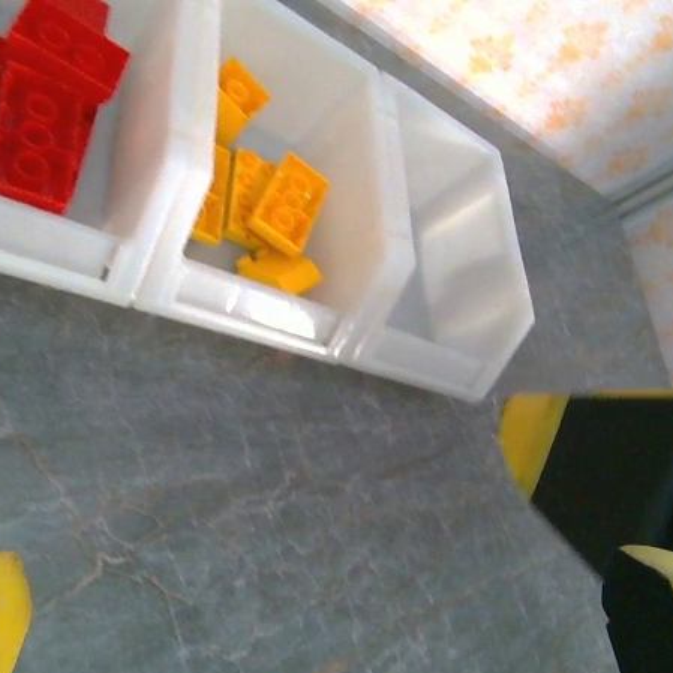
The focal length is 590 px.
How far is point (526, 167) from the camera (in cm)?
65.3
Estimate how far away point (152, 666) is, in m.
0.242
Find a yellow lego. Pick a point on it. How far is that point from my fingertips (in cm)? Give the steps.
Where the fingertips would meet: pixel (311, 579), depth ~ 9.4 cm
Yellow lego: pixel (284, 218), depth ~ 33.0 cm
Ahead = object depth - fingertip depth = 33.0 - 9.4 = 23.6 cm
Right of the fingertips ~ -1.3 cm
Down from the fingertips ~ -11.5 cm
Distance = sqrt(ahead**2 + right**2 + down**2) = sqrt(23.6**2 + (-1.3)**2 + (-11.5)**2) = 26.3 cm
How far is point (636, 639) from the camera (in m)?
0.085
